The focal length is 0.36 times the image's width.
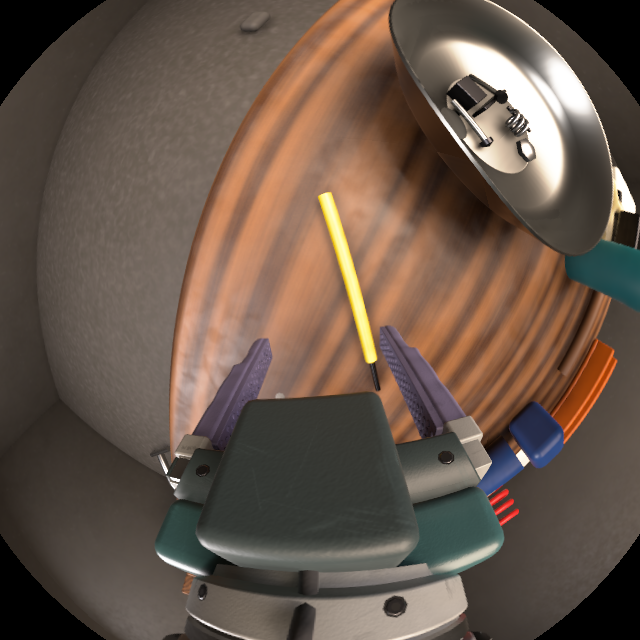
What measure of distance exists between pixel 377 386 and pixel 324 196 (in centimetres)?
19.1

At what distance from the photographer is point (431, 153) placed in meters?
0.160

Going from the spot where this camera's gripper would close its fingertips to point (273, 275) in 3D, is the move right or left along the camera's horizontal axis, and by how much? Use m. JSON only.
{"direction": "left", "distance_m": 0.046}

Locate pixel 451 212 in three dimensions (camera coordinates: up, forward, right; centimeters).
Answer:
(10.2, 17.9, 12.5)

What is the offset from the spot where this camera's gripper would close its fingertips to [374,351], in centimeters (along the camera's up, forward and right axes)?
(-1.4, 5.1, 4.9)

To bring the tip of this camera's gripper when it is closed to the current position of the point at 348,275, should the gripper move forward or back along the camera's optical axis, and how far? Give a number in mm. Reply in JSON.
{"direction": "forward", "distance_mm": 24}

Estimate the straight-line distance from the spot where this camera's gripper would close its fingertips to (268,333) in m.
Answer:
0.078

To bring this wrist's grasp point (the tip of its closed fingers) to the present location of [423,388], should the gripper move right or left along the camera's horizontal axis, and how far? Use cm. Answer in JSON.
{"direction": "right", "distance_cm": 4.2}

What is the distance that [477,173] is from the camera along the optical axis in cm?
9.5

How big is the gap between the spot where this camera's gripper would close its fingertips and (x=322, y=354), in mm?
66

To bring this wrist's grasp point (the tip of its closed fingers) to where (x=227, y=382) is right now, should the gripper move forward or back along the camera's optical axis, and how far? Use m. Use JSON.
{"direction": "back", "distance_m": 0.055}

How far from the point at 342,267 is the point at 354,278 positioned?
1.4 centimetres

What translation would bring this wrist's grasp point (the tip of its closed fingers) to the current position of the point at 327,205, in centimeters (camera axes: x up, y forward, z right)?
(10.9, 0.4, 0.3)

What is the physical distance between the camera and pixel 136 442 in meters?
1.457

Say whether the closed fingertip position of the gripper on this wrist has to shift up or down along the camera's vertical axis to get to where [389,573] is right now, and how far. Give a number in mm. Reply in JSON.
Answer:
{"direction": "down", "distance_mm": 25}

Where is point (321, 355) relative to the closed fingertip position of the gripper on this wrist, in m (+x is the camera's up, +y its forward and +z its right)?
(-0.019, 0.064, -0.002)

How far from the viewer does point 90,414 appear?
55.55 inches

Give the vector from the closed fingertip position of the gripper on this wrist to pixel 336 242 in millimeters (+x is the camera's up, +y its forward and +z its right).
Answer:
(80, 15, 10)

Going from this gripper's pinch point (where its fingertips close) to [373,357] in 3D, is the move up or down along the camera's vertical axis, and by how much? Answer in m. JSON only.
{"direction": "down", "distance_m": 0.020}
